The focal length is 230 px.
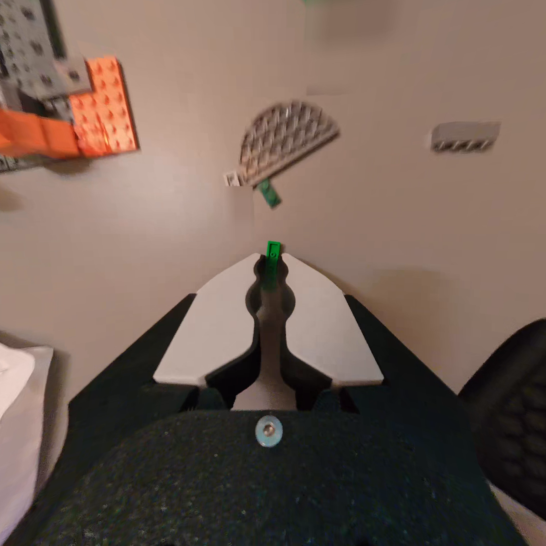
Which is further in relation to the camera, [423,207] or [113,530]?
[423,207]

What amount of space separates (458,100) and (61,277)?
10.74 inches

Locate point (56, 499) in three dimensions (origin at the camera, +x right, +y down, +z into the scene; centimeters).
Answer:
(-4.0, 4.2, 4.2)

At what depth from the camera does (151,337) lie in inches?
2.94

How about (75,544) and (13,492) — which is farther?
(13,492)

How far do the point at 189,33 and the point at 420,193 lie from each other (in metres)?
0.17

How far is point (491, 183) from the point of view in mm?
140

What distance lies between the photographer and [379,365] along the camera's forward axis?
0.221 feet

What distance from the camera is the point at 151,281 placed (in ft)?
0.51

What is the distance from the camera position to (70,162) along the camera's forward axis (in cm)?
14.4

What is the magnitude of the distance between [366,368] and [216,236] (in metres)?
0.12

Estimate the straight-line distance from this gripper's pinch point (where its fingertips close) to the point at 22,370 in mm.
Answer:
176

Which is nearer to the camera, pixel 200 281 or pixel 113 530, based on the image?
pixel 113 530

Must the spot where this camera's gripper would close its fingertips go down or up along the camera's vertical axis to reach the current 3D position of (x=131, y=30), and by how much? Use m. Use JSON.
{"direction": "up", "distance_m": 0.130}

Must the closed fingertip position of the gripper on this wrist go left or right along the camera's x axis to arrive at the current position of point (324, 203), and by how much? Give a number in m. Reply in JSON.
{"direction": "right", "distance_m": 0.034}

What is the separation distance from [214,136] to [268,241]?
0.07m

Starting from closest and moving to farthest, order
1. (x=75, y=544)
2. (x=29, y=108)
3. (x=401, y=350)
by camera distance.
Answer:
(x=75, y=544)
(x=401, y=350)
(x=29, y=108)

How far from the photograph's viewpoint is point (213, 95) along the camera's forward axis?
136 millimetres

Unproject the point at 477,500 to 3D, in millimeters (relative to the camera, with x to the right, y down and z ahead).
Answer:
(39, 43, 43)

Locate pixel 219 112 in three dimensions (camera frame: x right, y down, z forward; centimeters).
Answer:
(-3.2, -9.6, 13.8)

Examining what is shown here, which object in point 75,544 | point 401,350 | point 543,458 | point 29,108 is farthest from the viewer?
point 543,458

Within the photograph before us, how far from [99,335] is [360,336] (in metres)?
0.17

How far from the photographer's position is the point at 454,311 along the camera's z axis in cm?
15.4

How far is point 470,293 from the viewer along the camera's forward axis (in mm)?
152

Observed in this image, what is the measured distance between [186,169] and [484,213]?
0.619 feet

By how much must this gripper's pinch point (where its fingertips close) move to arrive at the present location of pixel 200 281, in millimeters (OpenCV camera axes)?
(-48, 15, 11)

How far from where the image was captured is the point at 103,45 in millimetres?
133
